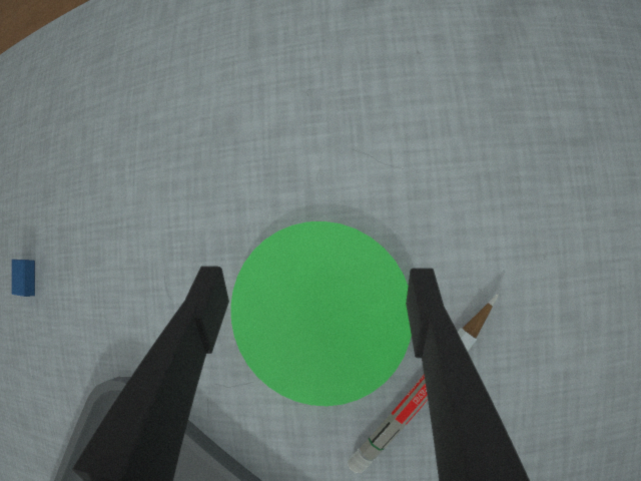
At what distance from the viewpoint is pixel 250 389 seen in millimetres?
195

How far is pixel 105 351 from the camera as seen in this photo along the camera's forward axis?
0.219 meters

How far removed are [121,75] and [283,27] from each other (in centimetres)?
11.7

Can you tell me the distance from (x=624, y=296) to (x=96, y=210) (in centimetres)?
30.7

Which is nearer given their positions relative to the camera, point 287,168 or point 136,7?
point 287,168

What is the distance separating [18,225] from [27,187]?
3.0cm

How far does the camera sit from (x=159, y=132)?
8.57 inches

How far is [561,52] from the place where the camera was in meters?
0.167

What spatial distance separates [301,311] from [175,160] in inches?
4.39

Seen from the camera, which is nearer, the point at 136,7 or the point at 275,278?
the point at 275,278

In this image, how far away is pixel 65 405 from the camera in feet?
0.747

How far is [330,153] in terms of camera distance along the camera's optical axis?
193mm

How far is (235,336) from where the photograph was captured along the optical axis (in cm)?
19.4

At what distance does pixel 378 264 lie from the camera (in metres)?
0.180

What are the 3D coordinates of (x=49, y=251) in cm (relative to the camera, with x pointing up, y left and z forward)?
(-0.7, 19.3, 23.6)

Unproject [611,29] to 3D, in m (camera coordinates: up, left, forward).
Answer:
(0.122, -0.165, 0.160)

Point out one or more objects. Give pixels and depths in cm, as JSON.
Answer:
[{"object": "block", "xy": [23, 278], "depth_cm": 22.8}, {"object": "coaster", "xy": [321, 314], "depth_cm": 18.5}, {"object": "pencil", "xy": [411, 402], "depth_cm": 16.8}]
